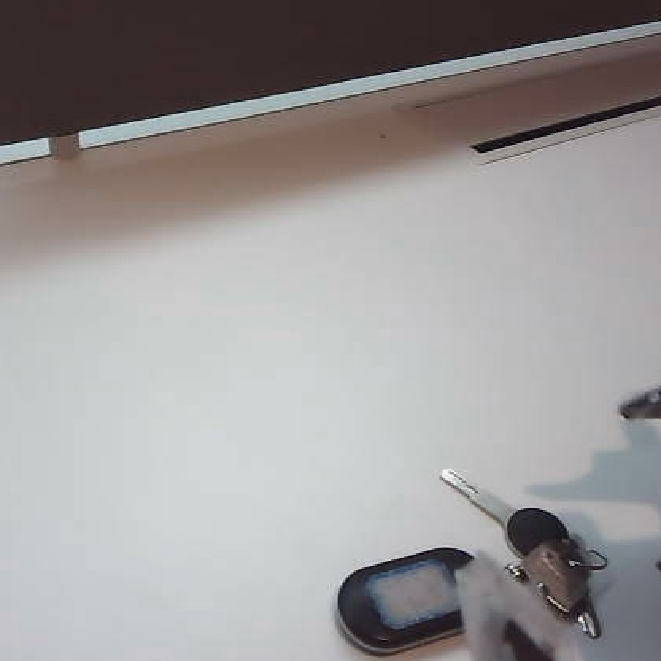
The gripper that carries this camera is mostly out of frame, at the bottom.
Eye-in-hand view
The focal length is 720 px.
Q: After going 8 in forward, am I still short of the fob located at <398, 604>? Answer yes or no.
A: No.
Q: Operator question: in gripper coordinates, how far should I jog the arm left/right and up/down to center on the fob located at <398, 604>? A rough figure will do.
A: Right by 6 cm and down by 16 cm.
